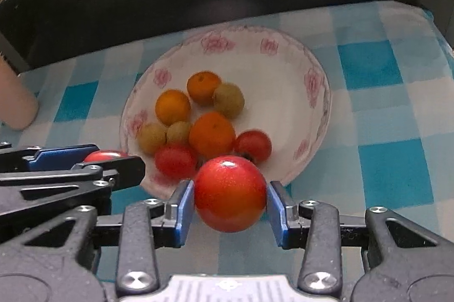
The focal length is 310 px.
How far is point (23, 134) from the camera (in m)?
0.350
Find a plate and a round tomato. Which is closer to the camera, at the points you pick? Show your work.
Plate: at (314, 80), depth ≈ 25.1 cm
Round tomato: at (230, 194), depth ≈ 13.6 cm
Compare the depths: 13.6 < 25.1
Answer: round tomato
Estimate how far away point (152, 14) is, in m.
0.342
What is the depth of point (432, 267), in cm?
5.3
